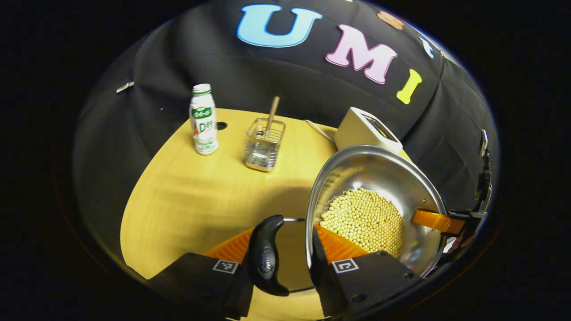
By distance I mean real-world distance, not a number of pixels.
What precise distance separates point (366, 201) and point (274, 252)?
0.184m

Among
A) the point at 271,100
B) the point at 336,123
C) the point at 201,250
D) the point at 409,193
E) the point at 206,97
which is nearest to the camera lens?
the point at 201,250

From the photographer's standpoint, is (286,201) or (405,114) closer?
(286,201)

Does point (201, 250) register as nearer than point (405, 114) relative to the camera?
Yes

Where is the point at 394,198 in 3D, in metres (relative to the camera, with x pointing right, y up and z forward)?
(0.206, -0.077, 0.217)

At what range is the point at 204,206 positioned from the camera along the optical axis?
0.236 m

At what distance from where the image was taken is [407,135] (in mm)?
831

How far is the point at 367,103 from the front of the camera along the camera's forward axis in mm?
634

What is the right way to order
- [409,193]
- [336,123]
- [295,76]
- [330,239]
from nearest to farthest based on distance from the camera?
[330,239] < [409,193] < [295,76] < [336,123]

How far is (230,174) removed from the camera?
311 mm

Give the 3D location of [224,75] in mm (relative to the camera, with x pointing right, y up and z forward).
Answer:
(-273, 426, 452)

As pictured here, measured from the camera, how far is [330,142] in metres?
0.535

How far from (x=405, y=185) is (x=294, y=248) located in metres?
0.252

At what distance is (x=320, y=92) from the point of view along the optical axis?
0.592m

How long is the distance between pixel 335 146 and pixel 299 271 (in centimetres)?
47.3

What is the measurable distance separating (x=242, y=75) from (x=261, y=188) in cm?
53.1

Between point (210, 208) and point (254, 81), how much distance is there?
572 mm

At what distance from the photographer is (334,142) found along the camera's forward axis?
537 millimetres

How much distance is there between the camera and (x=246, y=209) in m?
0.262

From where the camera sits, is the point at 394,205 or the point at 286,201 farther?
the point at 286,201

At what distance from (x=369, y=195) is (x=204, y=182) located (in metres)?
0.328

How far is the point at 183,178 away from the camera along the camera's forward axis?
261 mm

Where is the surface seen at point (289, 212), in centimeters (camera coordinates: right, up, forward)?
(0.2, -11.5, 28.3)
